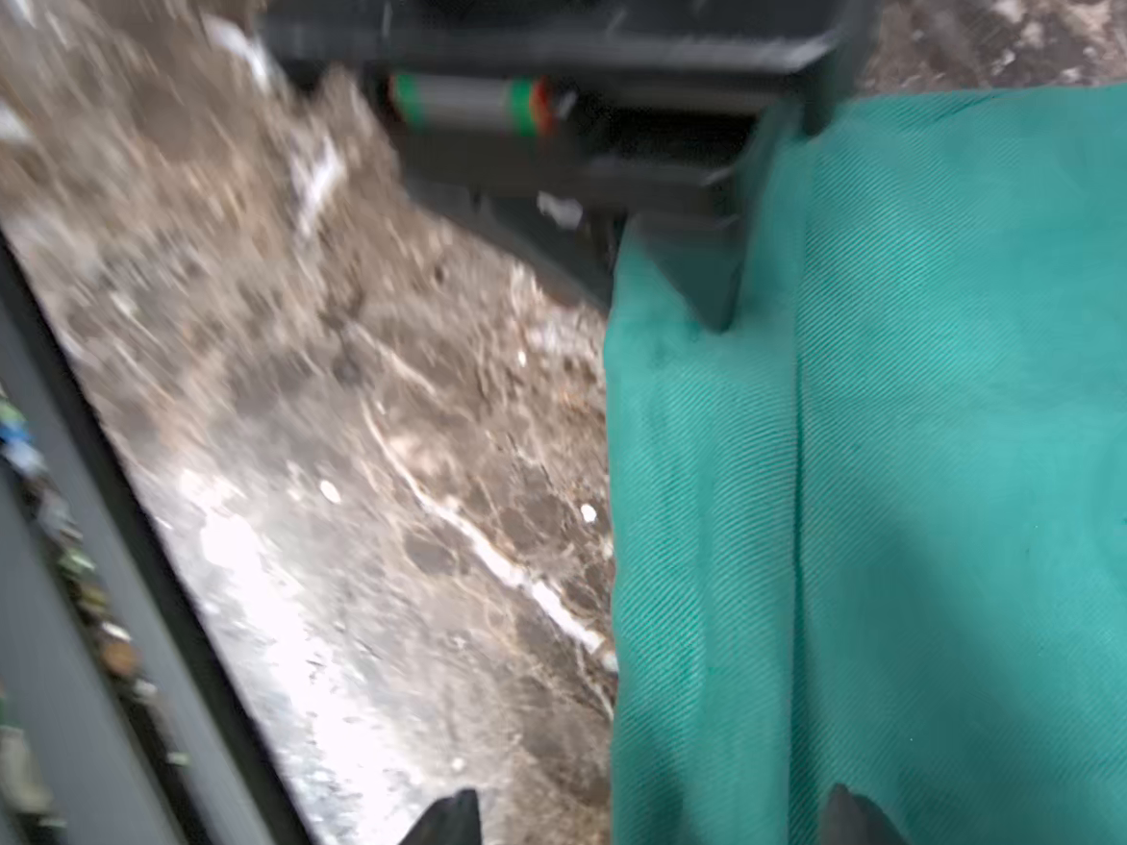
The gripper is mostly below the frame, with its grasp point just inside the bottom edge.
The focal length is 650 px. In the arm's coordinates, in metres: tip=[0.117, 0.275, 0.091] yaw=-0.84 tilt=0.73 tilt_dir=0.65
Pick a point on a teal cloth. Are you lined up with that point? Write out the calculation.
Teal cloth: pixel (1097, 494)
Where the gripper would land if it went straight down: (625, 744)
Offset right in the image ~ 0.133 m
Offset up in the image ~ 0.060 m
Image right, in the arm's axes = (cos(yaw), sin(yaw)) = (cos(-0.84), sin(-0.84)) = (0.667, -0.745)
Image up, in the arm's axes = (-sin(yaw), cos(yaw)) = (0.745, 0.667)
Move = offset right * image right + offset up * image up = 0.133 * (0.667, -0.745) + 0.060 * (0.745, 0.667) = (0.133, -0.059) m
Goal = tip + move = (0.117, 0.275) + (0.133, -0.059) = (0.250, 0.216) m
Length of the move = sqrt(0.133**2 + (-0.059)**2) = 0.145 m
Lined up (within 0.02 m)? 0.145 >= 0.02, so no
